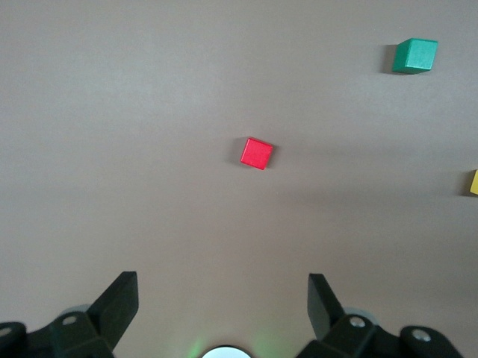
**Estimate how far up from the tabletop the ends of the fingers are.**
approximately 0.461 m

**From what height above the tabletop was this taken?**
approximately 0.607 m

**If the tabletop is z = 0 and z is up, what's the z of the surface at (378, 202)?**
approximately 0.000 m

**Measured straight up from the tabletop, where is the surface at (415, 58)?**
approximately 0.050 m

